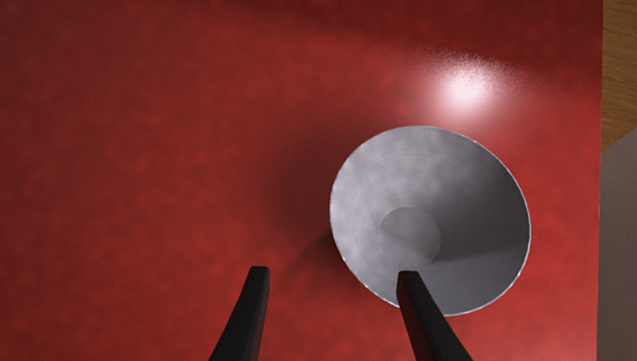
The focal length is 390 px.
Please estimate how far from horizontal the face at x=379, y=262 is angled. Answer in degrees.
47 deg.
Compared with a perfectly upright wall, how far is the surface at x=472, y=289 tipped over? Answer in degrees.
31 deg.
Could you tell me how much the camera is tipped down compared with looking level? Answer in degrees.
66 deg.
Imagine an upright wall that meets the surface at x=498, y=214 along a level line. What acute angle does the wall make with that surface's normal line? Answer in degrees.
60 deg.
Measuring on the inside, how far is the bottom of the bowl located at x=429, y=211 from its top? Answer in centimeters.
8.5 cm.
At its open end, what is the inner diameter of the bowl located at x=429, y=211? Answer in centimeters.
18.6 cm.
